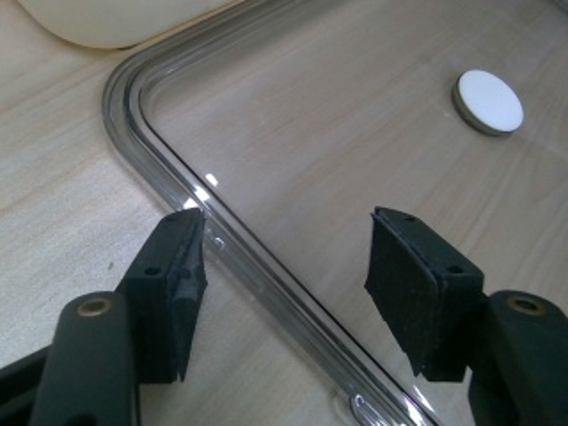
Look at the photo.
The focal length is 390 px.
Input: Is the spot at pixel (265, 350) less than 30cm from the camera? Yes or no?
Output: yes
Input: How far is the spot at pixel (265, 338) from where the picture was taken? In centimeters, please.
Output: 11cm
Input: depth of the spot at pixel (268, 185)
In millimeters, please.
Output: 133mm
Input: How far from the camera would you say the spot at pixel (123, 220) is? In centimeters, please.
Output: 11cm
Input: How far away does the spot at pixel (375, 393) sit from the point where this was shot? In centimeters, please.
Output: 12cm
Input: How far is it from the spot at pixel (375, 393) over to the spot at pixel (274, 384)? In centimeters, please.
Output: 3cm
